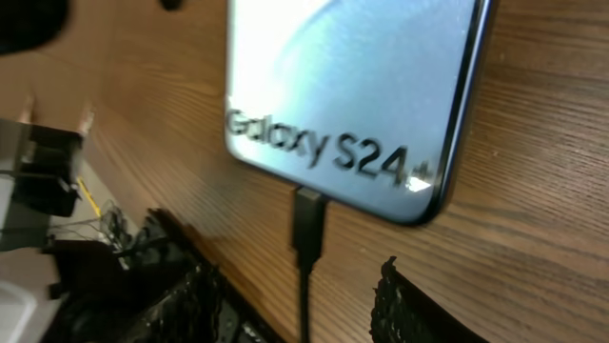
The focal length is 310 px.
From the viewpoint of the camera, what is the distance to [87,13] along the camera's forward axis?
2.120 feet

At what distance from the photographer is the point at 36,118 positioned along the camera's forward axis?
65.0cm

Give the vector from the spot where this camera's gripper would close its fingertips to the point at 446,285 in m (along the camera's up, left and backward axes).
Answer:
(-0.048, -0.105, -0.126)

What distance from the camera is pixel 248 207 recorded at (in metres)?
0.356

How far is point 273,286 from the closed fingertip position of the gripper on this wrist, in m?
0.244

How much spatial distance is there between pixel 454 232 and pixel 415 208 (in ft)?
0.596

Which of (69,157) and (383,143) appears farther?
(69,157)

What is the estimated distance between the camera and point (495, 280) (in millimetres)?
204

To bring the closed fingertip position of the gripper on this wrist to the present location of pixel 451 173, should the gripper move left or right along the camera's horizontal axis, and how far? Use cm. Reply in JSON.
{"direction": "right", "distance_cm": 3.0}

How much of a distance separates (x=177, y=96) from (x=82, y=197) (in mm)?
3558

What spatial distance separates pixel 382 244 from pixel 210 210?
0.771 feet

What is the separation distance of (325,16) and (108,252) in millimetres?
322

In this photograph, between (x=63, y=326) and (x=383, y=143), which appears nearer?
(x=383, y=143)

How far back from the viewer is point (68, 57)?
2.129ft

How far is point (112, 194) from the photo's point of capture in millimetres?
597

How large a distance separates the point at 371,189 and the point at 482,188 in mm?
180

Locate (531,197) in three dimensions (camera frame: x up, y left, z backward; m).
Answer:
(-0.018, -0.148, -0.197)

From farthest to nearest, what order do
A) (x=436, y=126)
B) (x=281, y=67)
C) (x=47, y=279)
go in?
(x=47, y=279) → (x=281, y=67) → (x=436, y=126)

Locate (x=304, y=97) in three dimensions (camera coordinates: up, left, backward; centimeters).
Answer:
(1.9, -0.1, -8.2)

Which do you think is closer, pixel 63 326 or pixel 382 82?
pixel 382 82

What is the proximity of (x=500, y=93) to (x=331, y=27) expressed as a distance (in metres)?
0.193

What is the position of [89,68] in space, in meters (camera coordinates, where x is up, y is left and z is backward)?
(0.227, 0.472, -0.681)

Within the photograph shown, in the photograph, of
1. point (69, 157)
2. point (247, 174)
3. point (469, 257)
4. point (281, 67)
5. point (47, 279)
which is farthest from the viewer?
point (69, 157)

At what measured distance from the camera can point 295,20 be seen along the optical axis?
80 mm

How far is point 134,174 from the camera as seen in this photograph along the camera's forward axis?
21.57 inches

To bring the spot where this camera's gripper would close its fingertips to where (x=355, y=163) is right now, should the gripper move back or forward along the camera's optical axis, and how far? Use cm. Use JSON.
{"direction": "back", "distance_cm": 2.0}

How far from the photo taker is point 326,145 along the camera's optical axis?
0.260ft
